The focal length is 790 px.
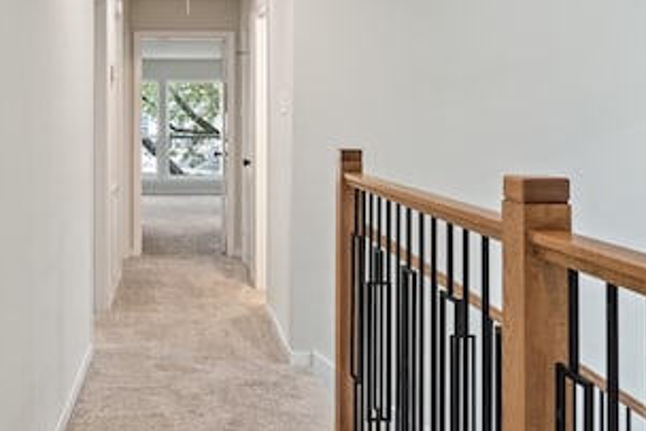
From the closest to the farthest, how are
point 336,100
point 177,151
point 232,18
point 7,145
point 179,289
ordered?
1. point 7,145
2. point 336,100
3. point 179,289
4. point 232,18
5. point 177,151

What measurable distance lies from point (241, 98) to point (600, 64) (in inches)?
127

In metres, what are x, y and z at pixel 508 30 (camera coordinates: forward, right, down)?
(4.17, 0.93, -0.95)

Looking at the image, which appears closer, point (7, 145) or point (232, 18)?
point (7, 145)

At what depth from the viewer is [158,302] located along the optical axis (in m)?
5.12

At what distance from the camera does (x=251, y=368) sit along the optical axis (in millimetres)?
3900

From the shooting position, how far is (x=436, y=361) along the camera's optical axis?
206cm

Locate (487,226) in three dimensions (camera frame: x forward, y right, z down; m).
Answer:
(1.56, 0.30, 0.02)

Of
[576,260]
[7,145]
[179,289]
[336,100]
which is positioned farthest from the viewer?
[179,289]

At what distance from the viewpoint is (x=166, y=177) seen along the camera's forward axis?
44.5 ft

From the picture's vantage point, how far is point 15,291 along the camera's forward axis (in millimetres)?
2158

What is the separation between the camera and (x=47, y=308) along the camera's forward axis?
2.68 m

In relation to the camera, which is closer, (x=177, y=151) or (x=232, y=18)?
(x=232, y=18)

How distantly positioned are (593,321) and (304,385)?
1514 millimetres

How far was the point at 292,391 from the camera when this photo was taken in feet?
11.8

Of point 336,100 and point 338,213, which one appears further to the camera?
point 336,100

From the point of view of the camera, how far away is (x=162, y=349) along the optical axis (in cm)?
410

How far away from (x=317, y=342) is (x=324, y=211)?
0.65m

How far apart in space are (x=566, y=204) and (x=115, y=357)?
9.74 ft

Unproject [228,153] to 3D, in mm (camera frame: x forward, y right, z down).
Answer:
(7021, -851, -551)

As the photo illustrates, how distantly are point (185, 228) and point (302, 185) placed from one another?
5093 mm

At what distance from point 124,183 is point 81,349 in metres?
2.89

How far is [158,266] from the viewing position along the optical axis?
6415 mm
